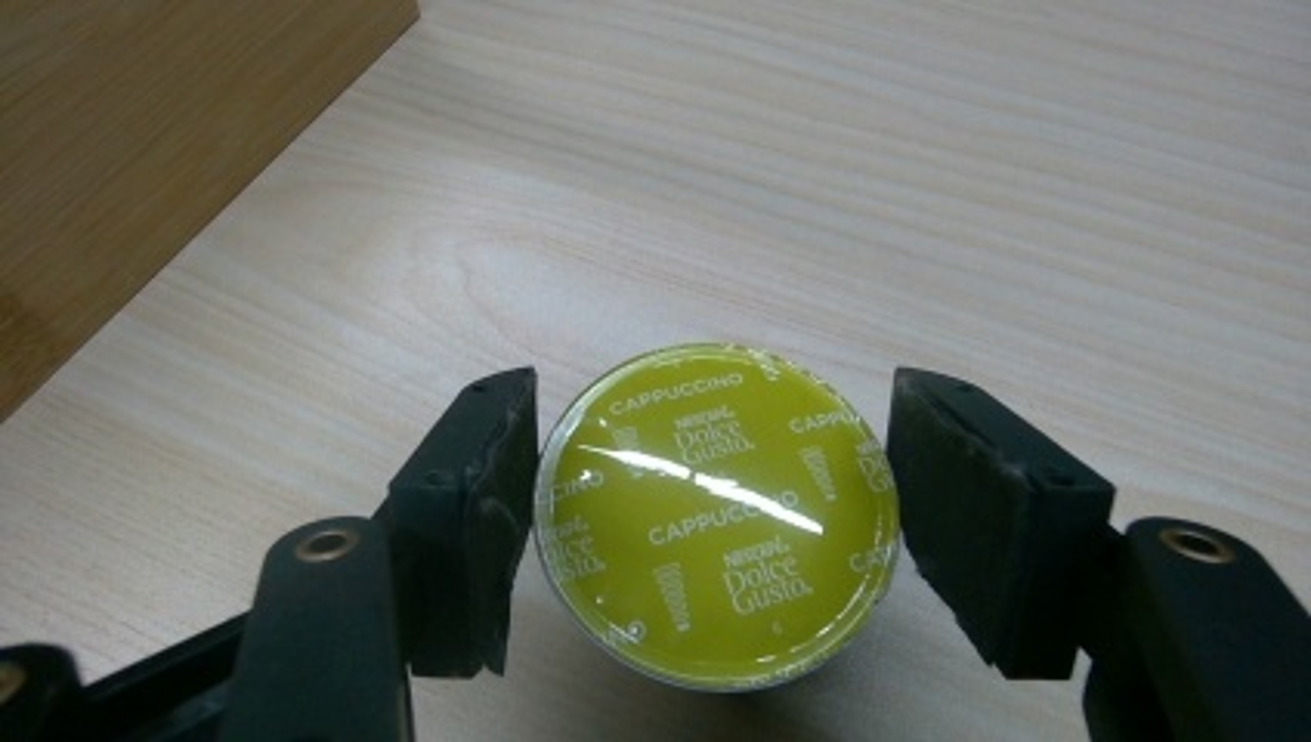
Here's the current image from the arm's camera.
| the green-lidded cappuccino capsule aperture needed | 43 millimetres |
